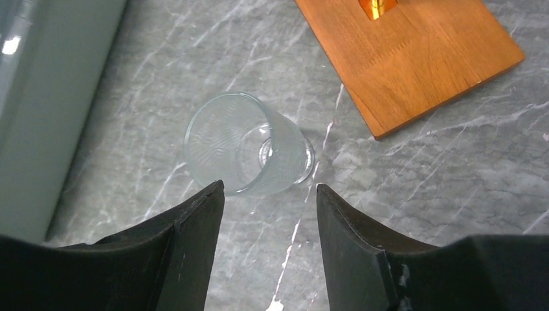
Please determine whether pixel x=484, y=50 is closer to the camera than pixel x=44, y=217. True or false? Answer: true
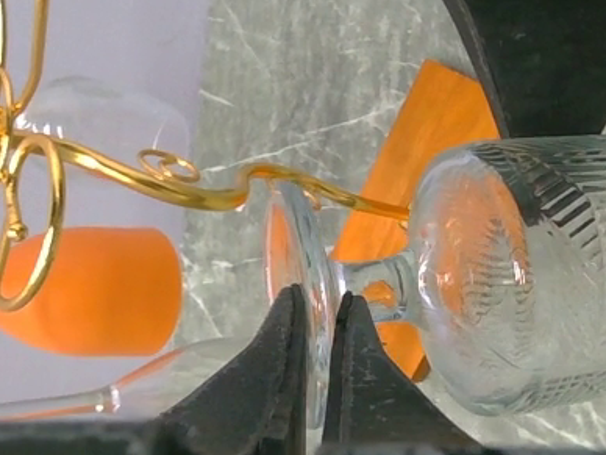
Please determine whether pixel x=235, y=93 is closer to the camera than pixel x=459, y=25. True or false? Answer: false
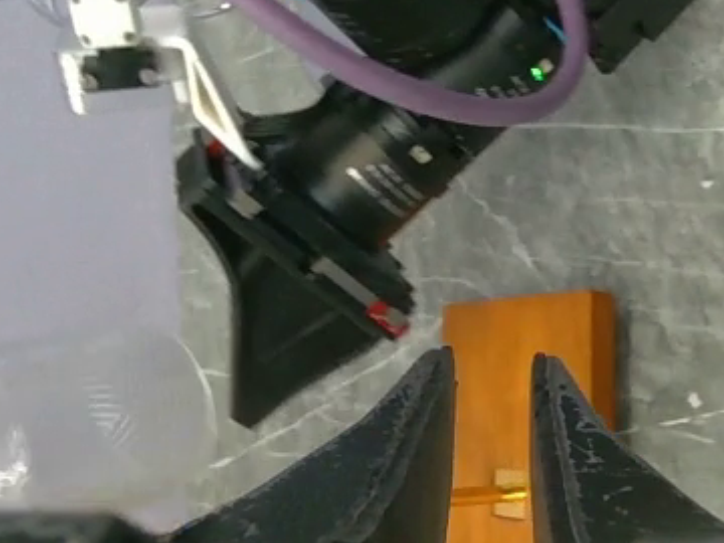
Please determine whether pixel x=284, y=346 is closer to the camera than pixel x=636, y=354. True or false? Answer: true
